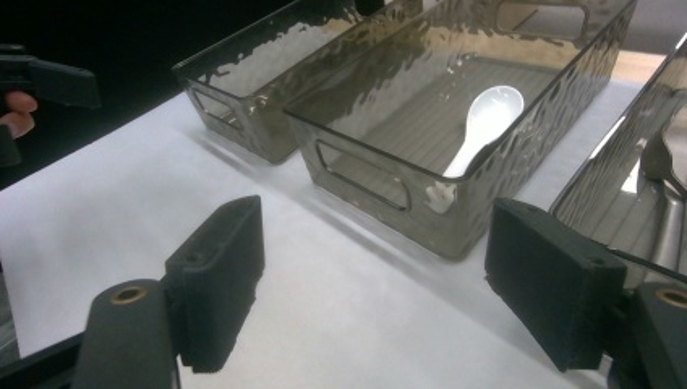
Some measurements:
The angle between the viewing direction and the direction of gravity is 46°.
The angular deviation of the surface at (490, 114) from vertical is 74°.
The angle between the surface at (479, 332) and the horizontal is 0°.
